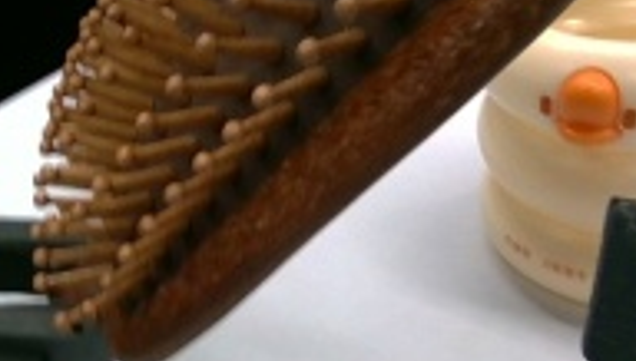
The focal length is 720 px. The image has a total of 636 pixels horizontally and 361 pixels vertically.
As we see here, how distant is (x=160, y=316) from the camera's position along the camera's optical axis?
128 millimetres

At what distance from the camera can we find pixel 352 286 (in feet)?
0.95

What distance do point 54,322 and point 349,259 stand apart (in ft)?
0.52

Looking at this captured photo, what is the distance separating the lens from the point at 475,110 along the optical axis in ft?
1.25

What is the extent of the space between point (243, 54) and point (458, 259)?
189mm

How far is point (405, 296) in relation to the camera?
281 millimetres

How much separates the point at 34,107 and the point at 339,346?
314mm

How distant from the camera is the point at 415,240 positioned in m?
0.31

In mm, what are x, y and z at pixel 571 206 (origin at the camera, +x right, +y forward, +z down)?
(78, 238, 8)

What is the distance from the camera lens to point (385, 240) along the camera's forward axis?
0.31 metres

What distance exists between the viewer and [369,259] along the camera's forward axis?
0.30 metres

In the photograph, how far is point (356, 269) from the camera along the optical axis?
0.30 metres

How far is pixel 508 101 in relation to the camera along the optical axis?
0.23 metres

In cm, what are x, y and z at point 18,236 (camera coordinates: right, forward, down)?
(-7.7, 17.7, 1.5)

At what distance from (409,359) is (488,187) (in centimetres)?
7.3

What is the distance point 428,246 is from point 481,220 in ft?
0.09

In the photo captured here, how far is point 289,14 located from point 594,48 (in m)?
0.12

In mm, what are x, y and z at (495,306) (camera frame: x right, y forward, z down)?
(63, 271, 46)
